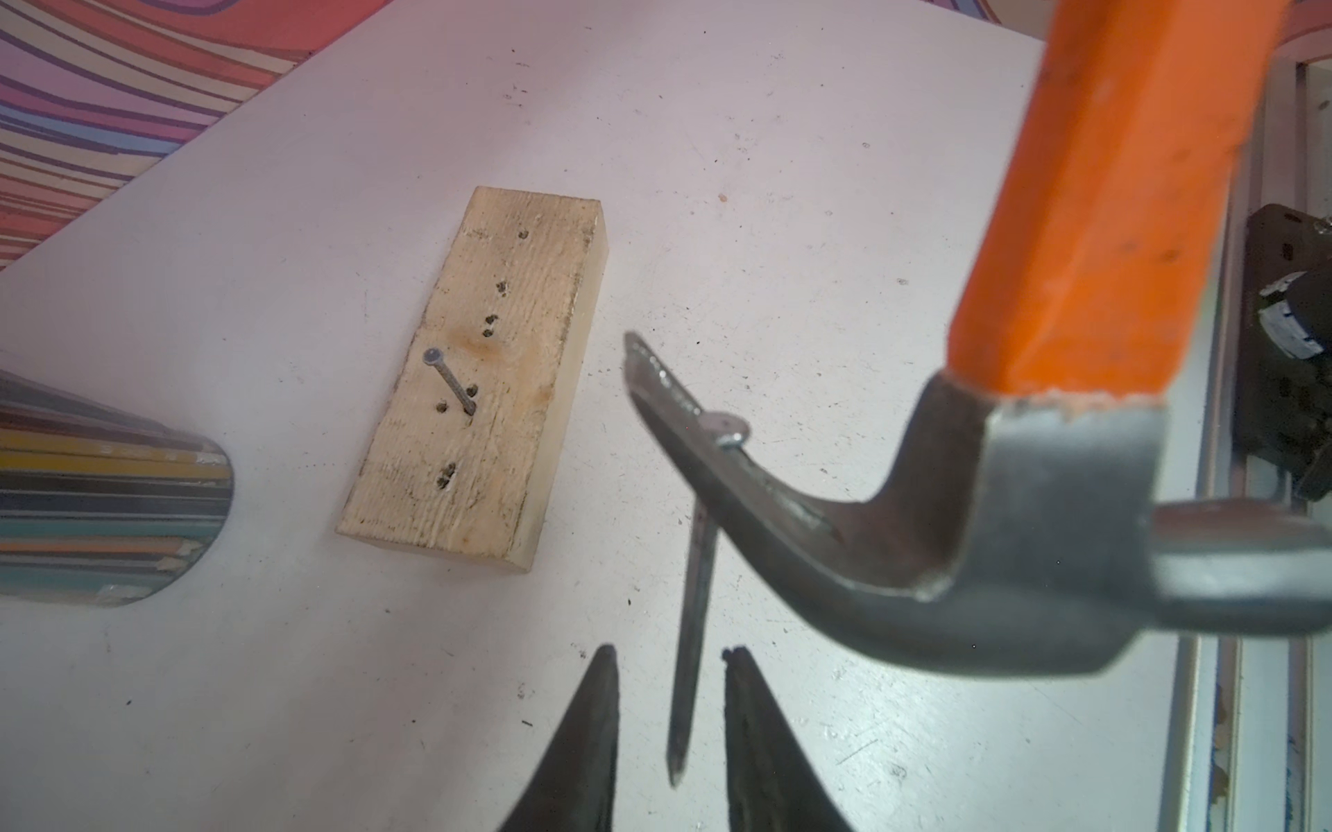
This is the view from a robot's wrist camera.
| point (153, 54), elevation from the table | 3.1 cm. |
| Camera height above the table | 24.5 cm. |
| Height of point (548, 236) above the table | 3.8 cm. |
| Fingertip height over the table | 13.7 cm. |
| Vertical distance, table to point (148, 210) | 0.0 cm. |
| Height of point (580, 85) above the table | 0.0 cm. |
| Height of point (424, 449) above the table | 3.8 cm. |
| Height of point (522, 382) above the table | 3.8 cm. |
